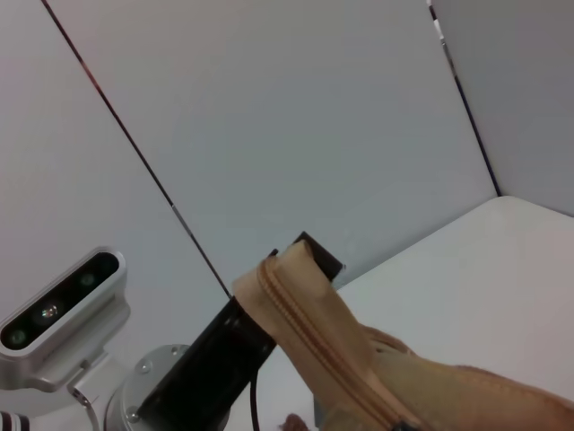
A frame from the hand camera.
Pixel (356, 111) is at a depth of 70 centimeters.
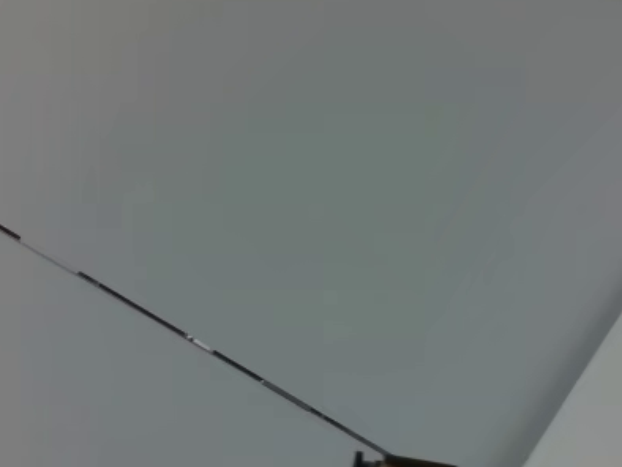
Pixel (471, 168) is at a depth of 74 centimeters.
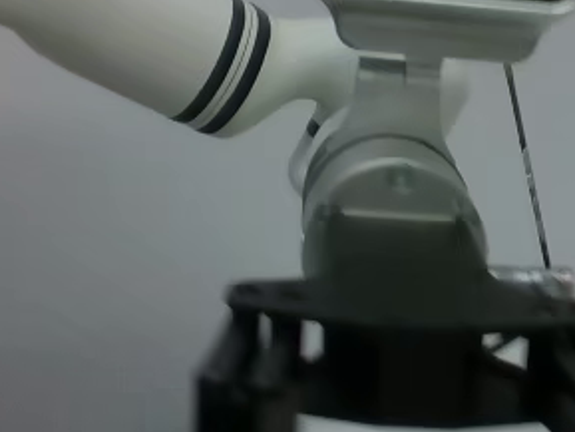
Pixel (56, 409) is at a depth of 87 centimeters.
